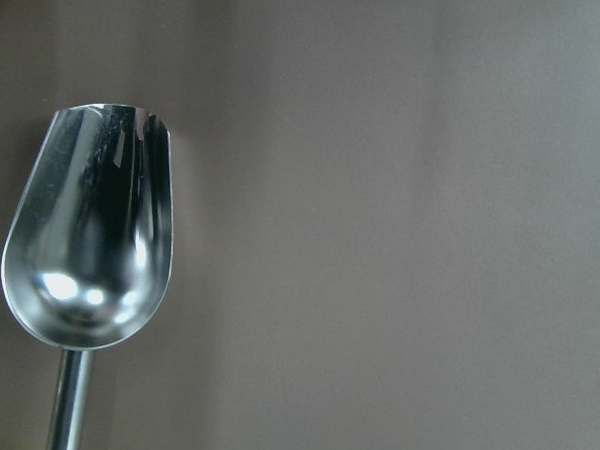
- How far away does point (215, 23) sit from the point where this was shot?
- Estimated at 0.295 m.
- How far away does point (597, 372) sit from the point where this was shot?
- Estimated at 0.328 m.
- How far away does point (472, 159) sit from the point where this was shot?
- Estimated at 0.308 m.
